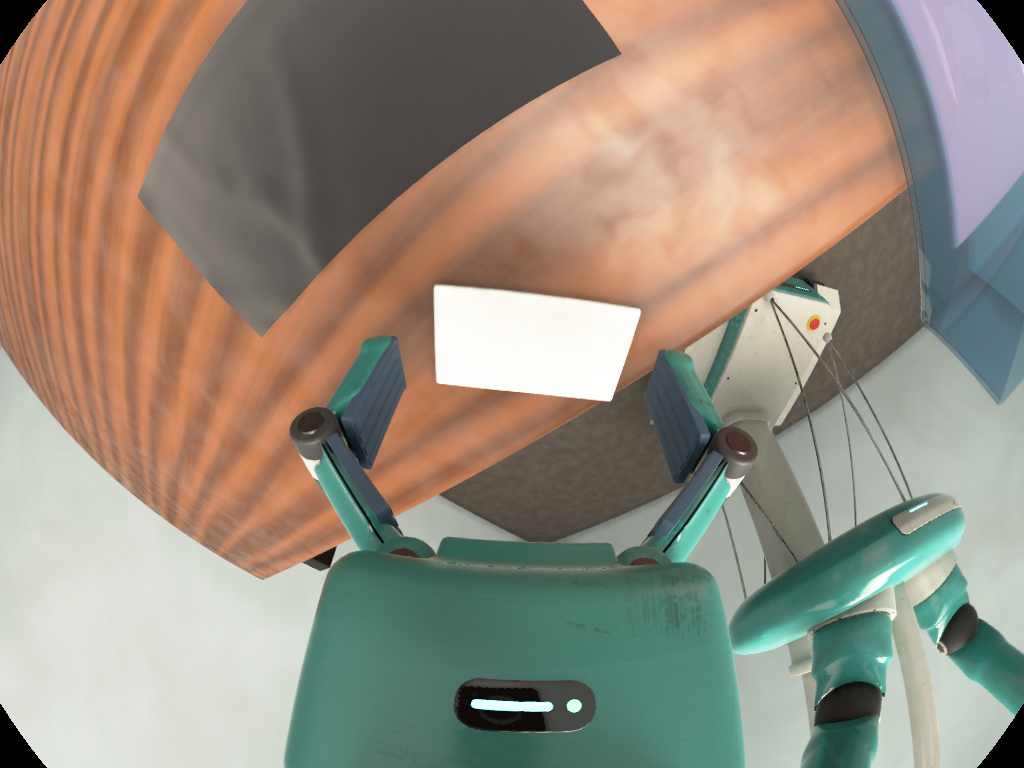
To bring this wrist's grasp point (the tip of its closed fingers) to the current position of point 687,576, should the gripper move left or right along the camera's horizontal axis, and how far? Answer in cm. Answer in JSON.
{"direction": "right", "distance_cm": 2.3}

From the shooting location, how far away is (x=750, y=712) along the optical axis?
66.6 cm

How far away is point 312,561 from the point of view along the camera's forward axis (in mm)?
662

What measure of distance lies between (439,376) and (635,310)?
0.108 meters

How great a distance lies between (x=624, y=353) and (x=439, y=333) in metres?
0.095

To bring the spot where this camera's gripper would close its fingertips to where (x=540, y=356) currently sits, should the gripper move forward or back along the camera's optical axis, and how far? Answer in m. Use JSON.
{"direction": "forward", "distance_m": 0.049}

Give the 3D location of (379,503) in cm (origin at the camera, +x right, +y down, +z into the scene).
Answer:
(-3.0, 2.7, 7.5)

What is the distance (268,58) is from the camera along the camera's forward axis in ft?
0.288

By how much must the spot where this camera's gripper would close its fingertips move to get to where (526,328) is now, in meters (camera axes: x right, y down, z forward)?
(0.001, -0.020, 0.038)

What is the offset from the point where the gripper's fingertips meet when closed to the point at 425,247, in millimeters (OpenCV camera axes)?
(-45, -55, 18)

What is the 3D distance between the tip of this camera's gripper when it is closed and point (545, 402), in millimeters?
77

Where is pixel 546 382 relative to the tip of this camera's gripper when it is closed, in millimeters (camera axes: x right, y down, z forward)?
(13, 6, 59)

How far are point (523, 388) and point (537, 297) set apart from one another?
0.055 metres

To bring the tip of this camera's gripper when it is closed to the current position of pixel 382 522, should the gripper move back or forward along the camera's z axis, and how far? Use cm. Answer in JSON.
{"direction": "back", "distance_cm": 6.0}

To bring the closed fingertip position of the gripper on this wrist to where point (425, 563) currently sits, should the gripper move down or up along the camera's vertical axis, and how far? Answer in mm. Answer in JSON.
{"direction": "down", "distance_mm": 36}

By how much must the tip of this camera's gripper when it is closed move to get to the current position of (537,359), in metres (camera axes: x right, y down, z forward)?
(0.007, -0.006, 0.050)

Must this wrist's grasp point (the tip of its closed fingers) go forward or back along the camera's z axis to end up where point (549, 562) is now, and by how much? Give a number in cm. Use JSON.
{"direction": "back", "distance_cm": 7.9}

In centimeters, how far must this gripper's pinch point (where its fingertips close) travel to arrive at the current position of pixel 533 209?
6.7

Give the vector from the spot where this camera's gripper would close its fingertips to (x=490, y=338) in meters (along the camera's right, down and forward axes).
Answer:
(-0.017, -0.016, 0.043)

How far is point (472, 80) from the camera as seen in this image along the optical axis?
0.106 m
